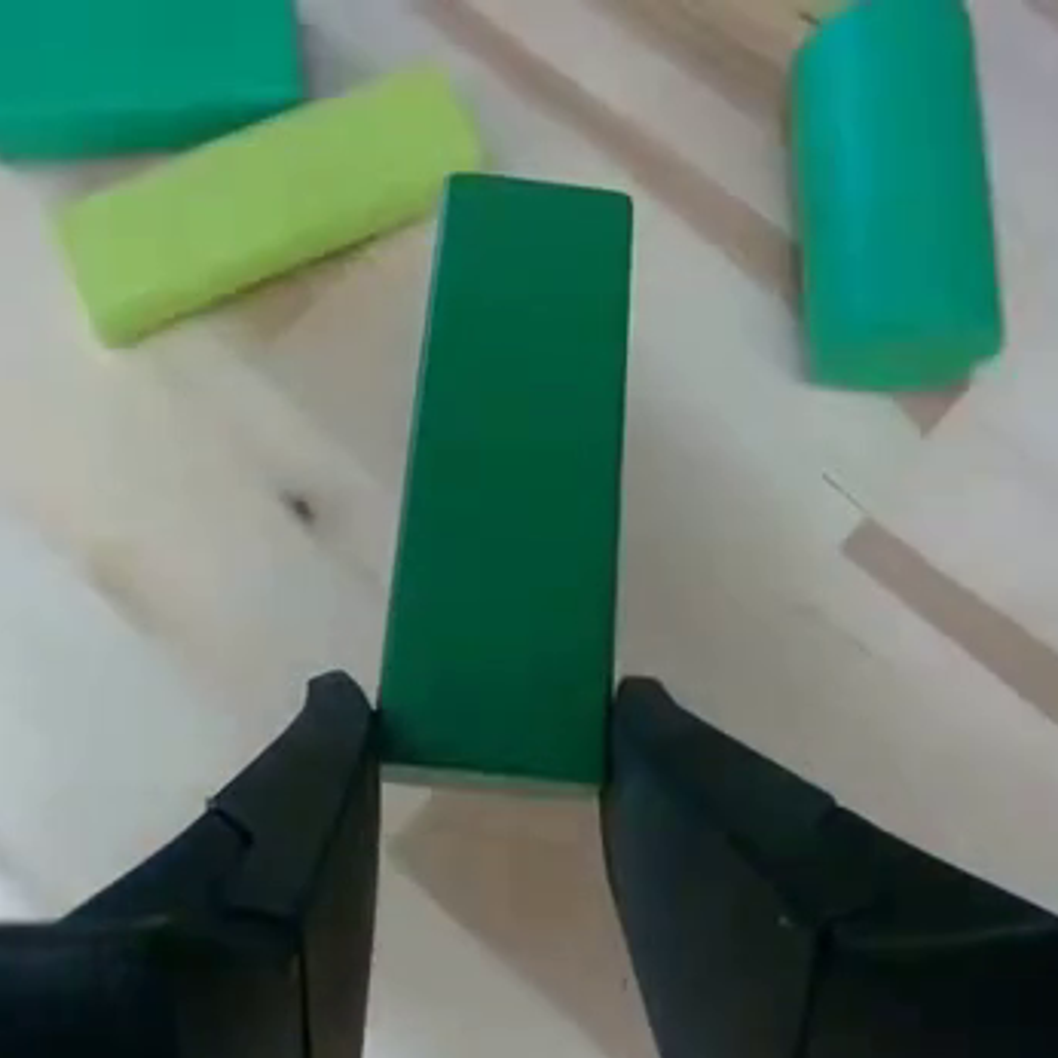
Input: Tell me the move, in the camera's own directions (left/right, up/down, forward/back), that brings the dark green bar at (509, 545) to where the green cylinder at (888, 133) is.
A: 68 mm left / 68 mm down / 47 mm forward
B: 68 mm right / 68 mm down / 47 mm forward
C: 68 mm left / 68 mm up / 47 mm forward
D: 68 mm right / 68 mm up / 47 mm forward
Output: D
Input: Is the dark green bar skinnier than 11 mm?
A: No
B: Yes
Output: A
